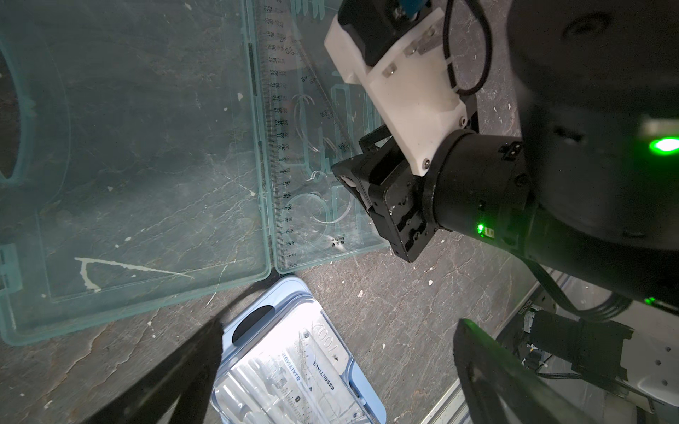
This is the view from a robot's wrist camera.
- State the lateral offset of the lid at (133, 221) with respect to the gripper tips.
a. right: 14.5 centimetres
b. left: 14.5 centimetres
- b
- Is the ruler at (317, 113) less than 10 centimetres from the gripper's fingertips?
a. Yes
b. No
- b
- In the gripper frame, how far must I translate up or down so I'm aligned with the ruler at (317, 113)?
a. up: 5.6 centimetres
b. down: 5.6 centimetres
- a
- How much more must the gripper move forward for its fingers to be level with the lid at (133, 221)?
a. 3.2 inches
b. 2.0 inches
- a
